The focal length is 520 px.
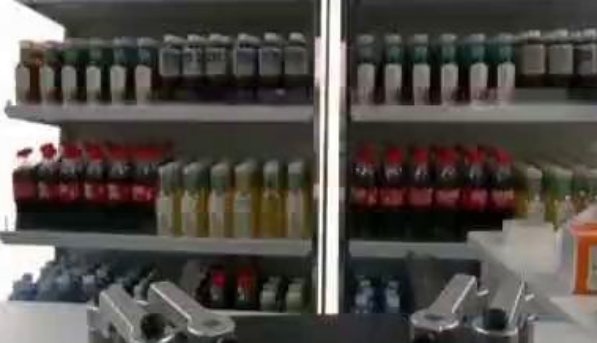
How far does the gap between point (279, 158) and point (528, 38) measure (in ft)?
2.756

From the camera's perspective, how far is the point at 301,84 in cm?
144.9

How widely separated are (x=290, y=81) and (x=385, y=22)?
1.157 ft

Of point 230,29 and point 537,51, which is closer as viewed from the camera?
point 537,51

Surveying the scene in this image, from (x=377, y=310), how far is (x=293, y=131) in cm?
66.8

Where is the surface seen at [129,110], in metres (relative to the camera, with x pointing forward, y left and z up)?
(1.440, 0.468, 0.168)

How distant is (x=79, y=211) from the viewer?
58.55 inches

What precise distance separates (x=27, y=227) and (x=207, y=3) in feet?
2.722

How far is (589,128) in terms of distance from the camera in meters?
1.657

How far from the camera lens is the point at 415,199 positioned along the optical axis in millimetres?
1383

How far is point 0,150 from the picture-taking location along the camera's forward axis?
7.092 ft

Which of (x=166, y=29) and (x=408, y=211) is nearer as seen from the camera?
(x=408, y=211)

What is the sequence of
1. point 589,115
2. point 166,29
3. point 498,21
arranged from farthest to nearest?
1. point 166,29
2. point 498,21
3. point 589,115

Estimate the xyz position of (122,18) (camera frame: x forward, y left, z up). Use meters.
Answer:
(1.686, 0.578, 0.502)

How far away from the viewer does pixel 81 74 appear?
1487mm

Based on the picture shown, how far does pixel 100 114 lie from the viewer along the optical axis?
4.794 feet

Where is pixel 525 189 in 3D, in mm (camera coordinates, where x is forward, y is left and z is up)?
(1355, -588, -47)

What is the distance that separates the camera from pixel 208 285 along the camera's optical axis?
4.807ft

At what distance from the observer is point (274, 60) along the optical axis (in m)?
1.436

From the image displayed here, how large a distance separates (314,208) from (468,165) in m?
0.431

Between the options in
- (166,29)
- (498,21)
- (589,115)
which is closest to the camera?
(589,115)

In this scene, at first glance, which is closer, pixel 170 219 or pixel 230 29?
pixel 170 219

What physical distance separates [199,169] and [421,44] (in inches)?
27.39
